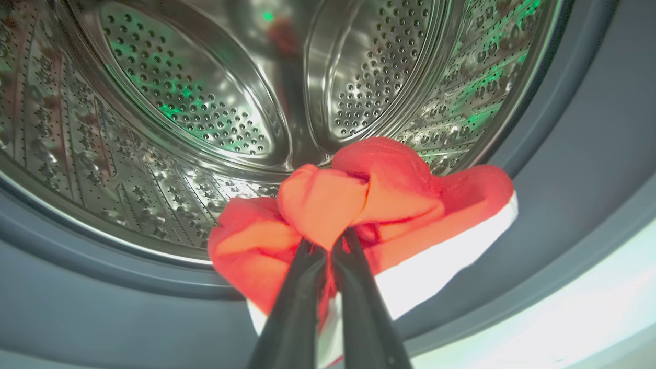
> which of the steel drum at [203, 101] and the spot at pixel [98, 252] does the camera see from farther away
The steel drum at [203, 101].
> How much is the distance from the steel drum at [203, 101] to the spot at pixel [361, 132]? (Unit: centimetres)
26.1 centimeters.
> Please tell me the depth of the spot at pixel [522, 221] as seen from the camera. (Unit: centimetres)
12.2 centimeters.
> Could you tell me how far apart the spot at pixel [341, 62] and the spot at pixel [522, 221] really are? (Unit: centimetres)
33.9 centimeters.
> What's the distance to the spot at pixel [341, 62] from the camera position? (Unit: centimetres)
38.6 centimeters.
